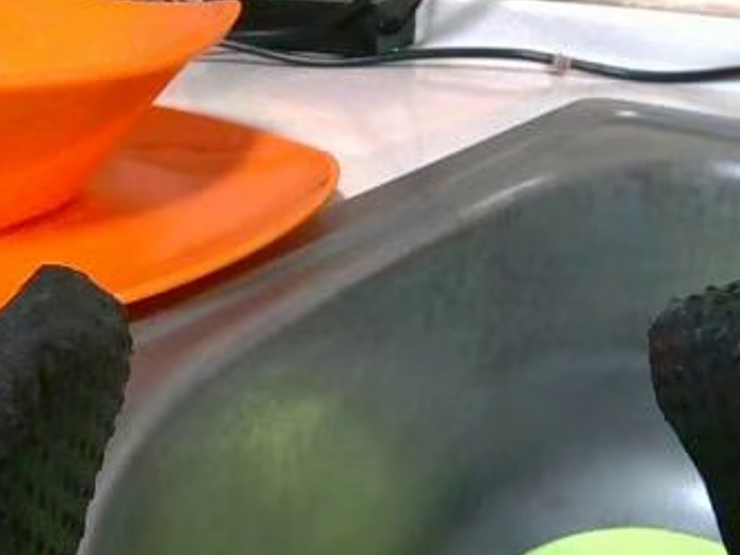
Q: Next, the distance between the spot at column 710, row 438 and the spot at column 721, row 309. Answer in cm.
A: 1.4 centimeters.
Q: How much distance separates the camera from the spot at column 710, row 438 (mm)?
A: 94 millimeters.
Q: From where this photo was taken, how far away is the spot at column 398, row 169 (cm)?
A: 36.2 centimeters.
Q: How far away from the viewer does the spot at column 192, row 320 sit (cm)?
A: 23.6 centimeters.
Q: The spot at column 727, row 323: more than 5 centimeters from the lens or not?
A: Yep.
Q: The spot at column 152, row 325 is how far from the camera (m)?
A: 0.230 meters.
